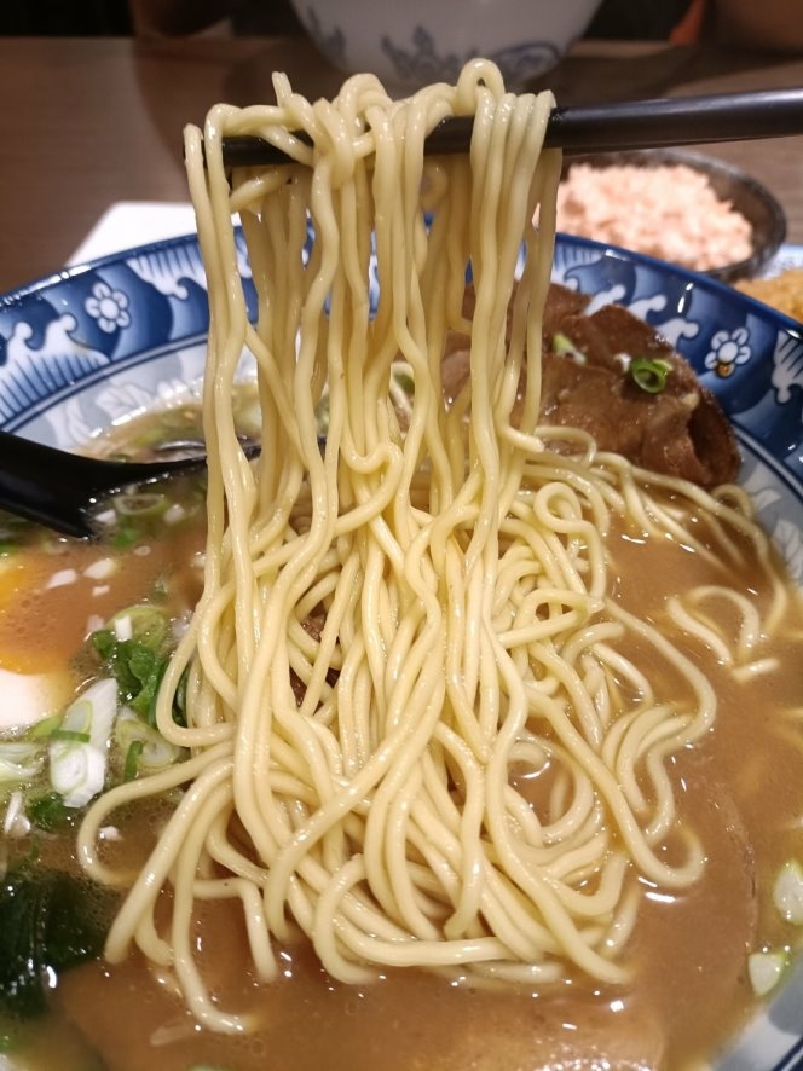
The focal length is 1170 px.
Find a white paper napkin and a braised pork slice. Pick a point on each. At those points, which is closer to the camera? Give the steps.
White paper napkin: pixel (134, 227), depth ~ 38.1 cm
Braised pork slice: pixel (617, 393), depth ~ 29.8 cm
Comparison: 29.8 < 38.1
Closer to the camera: braised pork slice
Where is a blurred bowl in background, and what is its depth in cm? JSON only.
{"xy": [674, 209], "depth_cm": 36.8}
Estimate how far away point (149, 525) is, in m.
0.29
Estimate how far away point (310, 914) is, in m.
0.22
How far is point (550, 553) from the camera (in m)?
0.26
